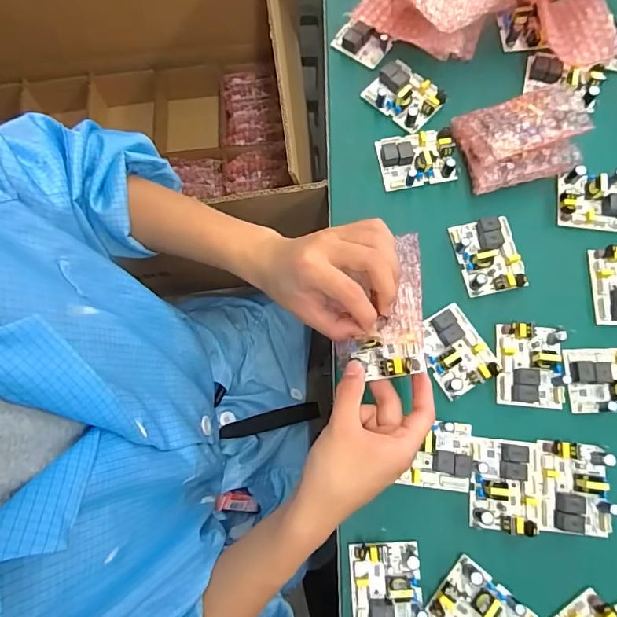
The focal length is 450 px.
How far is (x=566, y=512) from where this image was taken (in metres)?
0.403

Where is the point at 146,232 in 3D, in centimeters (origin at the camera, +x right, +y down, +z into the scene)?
(-15.4, -7.2, 42.8)

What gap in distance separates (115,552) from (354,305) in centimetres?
23.3

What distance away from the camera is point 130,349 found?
1.166 feet

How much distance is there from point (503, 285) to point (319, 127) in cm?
72.8

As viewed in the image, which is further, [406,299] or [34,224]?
[406,299]

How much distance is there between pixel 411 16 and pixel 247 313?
0.428 meters

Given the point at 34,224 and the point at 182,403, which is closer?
the point at 34,224

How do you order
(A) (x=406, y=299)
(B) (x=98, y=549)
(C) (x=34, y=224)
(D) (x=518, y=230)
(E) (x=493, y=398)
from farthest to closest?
(D) (x=518, y=230) > (E) (x=493, y=398) > (A) (x=406, y=299) > (C) (x=34, y=224) > (B) (x=98, y=549)

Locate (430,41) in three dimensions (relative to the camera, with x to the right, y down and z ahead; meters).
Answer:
(0.139, -0.305, 0.520)

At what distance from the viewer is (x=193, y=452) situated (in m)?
0.396

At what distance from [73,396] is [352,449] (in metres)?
0.192

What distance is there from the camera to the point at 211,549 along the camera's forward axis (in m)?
0.372

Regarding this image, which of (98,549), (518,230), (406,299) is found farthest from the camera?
(518,230)

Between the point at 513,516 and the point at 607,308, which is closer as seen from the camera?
the point at 513,516

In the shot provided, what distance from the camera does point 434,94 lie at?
0.532 meters

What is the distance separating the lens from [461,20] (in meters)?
0.480

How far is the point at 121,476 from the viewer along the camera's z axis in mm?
289

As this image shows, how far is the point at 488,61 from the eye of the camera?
566 mm

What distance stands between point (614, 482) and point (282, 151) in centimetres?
64.1

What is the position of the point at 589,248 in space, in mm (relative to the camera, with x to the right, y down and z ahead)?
(302, -64, 483)

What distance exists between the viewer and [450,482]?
0.418m

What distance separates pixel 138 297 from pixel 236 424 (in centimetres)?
23.6
